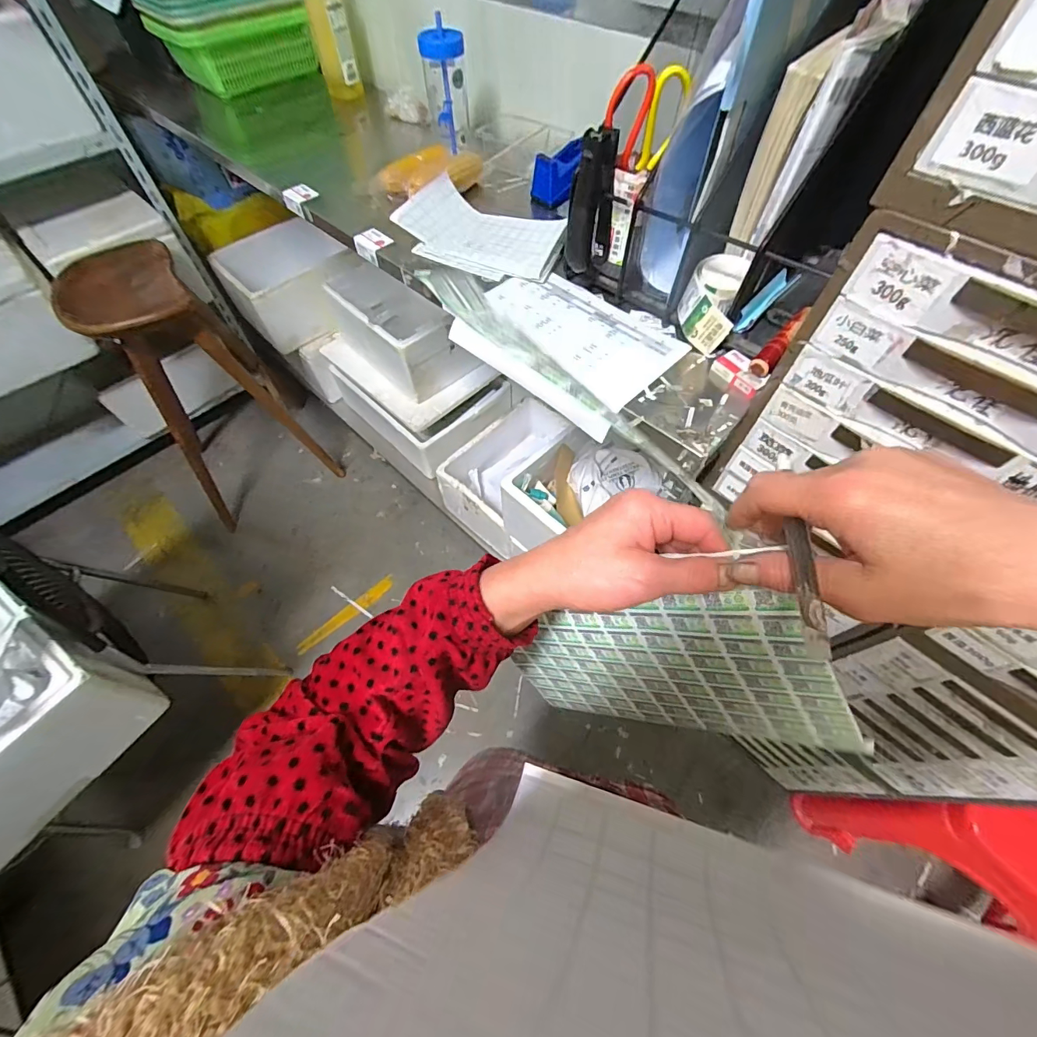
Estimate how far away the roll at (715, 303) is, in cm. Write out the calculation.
Endpoints: (728, 253), (700, 353)
Real size: about 13.6 cm
Apparent size = sqrt((728 - 700)^2 + (353 - 253)^2) = 104 px
Focal length: about 440 px
Distance = focal length * real size / apparent size = 440 * 13.6 / 104 = 57.5 cm
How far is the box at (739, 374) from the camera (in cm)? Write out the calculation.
Endpoints: (717, 355), (758, 390)
Real size: about 6.9 cm
Apparent size = sqrt((758 - 717)^2 + (390 - 355)^2) = 54 px
Distance = focal length * real size / apparent size = 440 * 6.9 / 54 = 56.2 cm
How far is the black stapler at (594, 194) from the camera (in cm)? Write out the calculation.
Endpoints: (602, 125), (584, 279)
Real size: about 20.3 cm
Apparent size = sqrt((602 - 584)^2 + (279 - 125)^2) = 155 px
Distance = focal length * real size / apparent size = 440 * 20.3 / 155 = 57.6 cm
